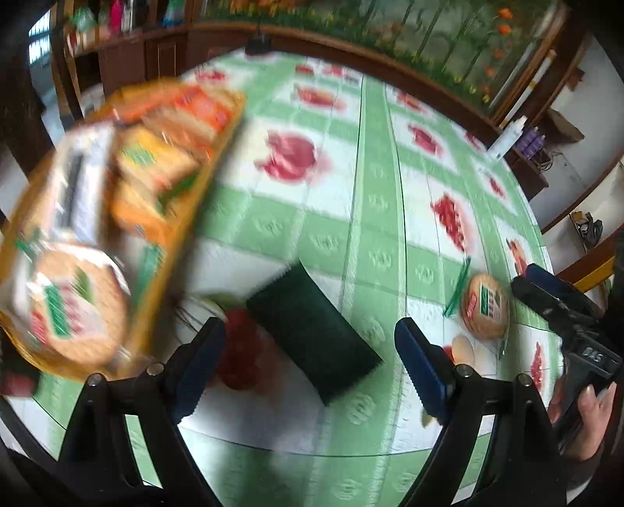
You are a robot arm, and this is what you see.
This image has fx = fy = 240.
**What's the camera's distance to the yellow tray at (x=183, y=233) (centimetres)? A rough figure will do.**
13 centimetres

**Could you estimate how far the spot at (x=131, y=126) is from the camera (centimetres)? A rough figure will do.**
13 centimetres

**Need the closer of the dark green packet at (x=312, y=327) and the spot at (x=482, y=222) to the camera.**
the dark green packet at (x=312, y=327)

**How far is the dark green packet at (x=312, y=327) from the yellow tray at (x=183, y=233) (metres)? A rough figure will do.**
0.10 metres

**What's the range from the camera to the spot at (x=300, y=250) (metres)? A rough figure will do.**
0.19 metres

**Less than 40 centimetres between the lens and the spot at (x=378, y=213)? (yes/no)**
yes

